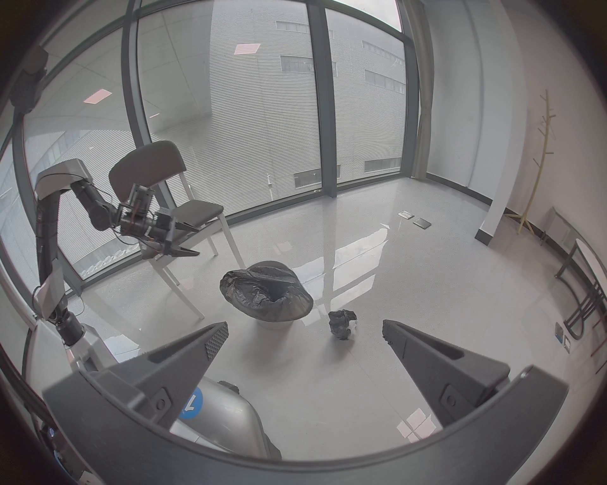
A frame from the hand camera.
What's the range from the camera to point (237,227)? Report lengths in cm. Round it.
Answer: Approximately 138 cm.
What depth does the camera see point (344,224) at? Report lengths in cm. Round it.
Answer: Approximately 124 cm.
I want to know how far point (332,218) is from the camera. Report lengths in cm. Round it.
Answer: Approximately 133 cm.
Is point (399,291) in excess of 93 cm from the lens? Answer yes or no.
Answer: No.
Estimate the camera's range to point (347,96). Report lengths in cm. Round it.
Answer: Approximately 126 cm.
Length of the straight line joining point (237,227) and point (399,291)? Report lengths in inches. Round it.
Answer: Approximately 51 in.
